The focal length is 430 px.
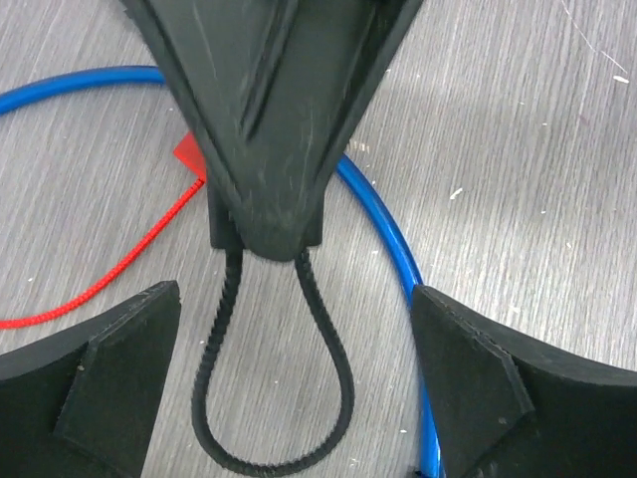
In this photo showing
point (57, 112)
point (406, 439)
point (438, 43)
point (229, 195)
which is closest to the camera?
point (229, 195)

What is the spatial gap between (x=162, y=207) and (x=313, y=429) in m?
0.172

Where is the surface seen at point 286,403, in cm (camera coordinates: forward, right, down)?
(25.5, -2.0, 9.8)

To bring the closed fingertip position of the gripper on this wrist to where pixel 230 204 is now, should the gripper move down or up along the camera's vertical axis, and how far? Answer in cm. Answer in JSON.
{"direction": "up", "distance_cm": 2.7}

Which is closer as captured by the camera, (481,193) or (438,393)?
(438,393)

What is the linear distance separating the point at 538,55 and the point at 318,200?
0.804 ft

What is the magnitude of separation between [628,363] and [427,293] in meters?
0.180

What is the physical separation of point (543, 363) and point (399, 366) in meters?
0.181

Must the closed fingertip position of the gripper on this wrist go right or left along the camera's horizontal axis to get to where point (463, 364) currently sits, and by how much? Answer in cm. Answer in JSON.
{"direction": "right", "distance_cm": 4.4}

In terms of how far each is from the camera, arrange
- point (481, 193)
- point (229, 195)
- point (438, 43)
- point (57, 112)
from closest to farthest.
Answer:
1. point (229, 195)
2. point (481, 193)
3. point (438, 43)
4. point (57, 112)

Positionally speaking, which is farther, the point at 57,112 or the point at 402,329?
the point at 57,112

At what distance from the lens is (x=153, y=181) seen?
0.959 feet

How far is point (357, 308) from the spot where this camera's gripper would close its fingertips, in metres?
0.120

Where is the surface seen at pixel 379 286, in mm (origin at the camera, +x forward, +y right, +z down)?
(263, 37, 29)

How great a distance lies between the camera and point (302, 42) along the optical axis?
3.81 inches

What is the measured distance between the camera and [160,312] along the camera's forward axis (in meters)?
0.131

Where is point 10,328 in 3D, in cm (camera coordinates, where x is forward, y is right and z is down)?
(27.5, -20.4, 5.9)

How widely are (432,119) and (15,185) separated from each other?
0.298m

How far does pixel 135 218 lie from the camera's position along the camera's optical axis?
28.8 centimetres

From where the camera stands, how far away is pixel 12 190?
30.3cm

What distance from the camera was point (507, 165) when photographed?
26.9 cm

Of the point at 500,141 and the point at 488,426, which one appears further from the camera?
the point at 500,141

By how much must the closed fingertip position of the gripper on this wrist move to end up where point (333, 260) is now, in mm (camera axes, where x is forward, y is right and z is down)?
(120, 19, -5)

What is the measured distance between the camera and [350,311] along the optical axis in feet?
0.859

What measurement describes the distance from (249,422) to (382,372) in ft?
0.279

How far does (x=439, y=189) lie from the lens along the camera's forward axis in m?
0.271

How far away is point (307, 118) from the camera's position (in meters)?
0.104
